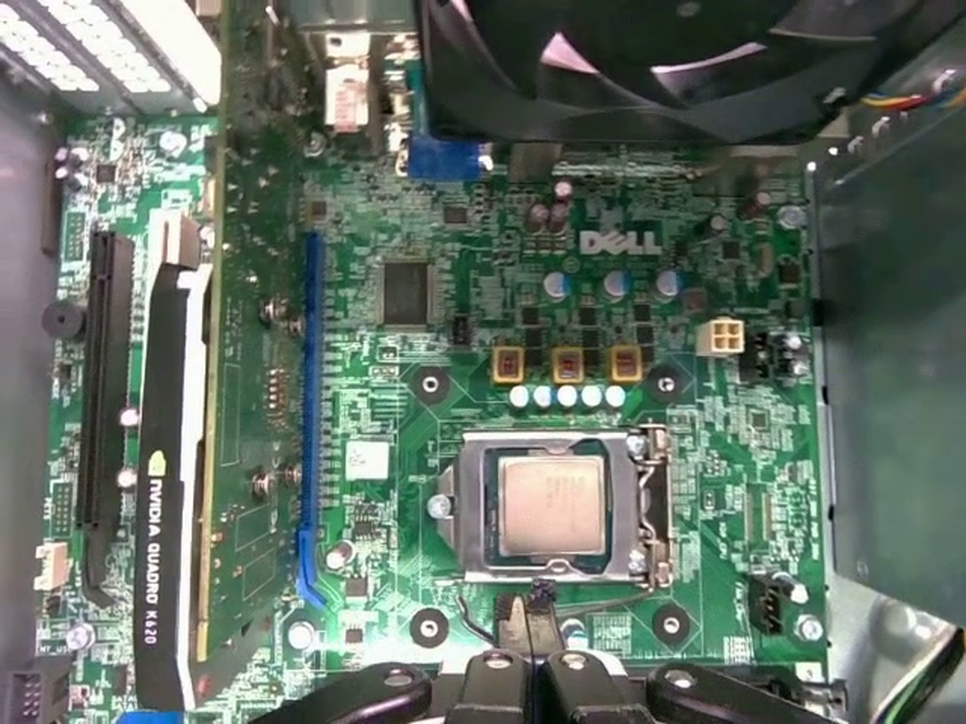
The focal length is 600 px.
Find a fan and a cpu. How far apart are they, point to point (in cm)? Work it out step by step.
Fan: pixel (634, 62), depth ≈ 11.5 cm
Cpu: pixel (551, 506), depth ≈ 18.2 cm
Gap across the image ≈ 10.1 cm
Depth gap = 18.2 - 11.5 = 6.7 cm
Total distance = √(gap across the image² + depth gap²) = √(10.1² + 6.7²) = 12.1 cm
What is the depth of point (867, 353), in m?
0.182
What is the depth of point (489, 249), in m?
0.195
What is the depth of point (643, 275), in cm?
19.6
